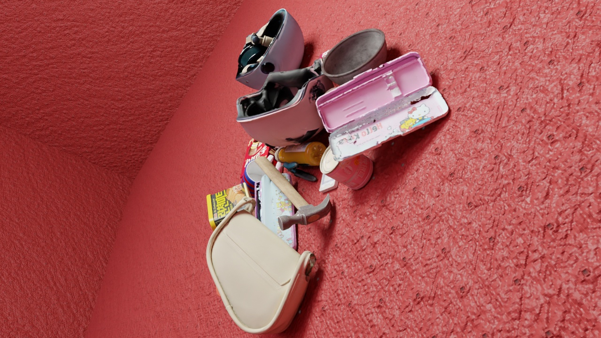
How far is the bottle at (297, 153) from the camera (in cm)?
101.1
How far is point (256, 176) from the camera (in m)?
1.08
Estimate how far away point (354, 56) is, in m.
0.87
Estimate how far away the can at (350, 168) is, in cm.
78.9
